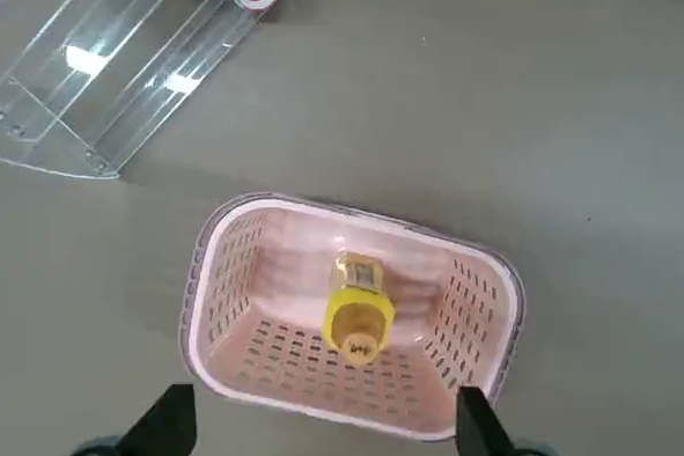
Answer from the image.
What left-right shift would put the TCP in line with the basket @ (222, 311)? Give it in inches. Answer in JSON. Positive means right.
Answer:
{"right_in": -5.1}
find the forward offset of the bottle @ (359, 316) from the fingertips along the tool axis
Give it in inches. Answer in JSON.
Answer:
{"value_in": 8.9}
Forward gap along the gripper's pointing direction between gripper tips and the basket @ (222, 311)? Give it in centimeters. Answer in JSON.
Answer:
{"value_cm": 29.8}
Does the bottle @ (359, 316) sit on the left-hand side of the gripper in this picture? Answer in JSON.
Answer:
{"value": false}
